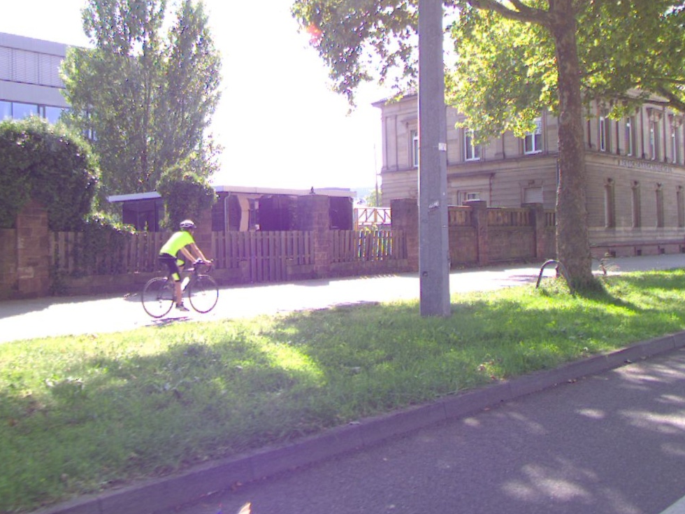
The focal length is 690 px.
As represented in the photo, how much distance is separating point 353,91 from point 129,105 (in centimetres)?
1295

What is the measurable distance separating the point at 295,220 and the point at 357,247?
2230mm

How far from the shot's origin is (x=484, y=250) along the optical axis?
28.7 m

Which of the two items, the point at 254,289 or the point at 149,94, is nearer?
the point at 254,289

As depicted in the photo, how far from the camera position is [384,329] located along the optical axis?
9.32m

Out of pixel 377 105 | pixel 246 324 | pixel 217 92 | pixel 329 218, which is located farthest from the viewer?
pixel 377 105

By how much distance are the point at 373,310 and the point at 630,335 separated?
457 centimetres

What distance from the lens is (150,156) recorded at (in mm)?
29628

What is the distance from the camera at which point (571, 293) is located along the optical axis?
47.5 feet

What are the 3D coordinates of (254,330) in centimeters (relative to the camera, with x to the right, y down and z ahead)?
(-122, 96, 943)

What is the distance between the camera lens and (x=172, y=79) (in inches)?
1170

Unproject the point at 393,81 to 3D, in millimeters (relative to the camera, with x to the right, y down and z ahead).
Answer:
(1371, -4681, 19384)

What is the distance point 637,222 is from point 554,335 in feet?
116

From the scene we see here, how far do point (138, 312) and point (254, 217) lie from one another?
32.0ft

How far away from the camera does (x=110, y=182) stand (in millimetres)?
29761

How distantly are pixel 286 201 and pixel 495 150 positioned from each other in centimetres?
2009

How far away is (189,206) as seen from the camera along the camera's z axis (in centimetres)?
1806

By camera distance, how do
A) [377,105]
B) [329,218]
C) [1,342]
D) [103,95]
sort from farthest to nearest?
[377,105]
[103,95]
[329,218]
[1,342]

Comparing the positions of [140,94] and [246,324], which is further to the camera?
[140,94]

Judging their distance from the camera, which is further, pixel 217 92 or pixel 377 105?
pixel 377 105

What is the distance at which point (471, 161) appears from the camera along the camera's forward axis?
4007 centimetres

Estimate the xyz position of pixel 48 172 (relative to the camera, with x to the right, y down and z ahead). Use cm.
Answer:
(-662, -181, 1486)

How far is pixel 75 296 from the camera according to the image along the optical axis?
1484 cm
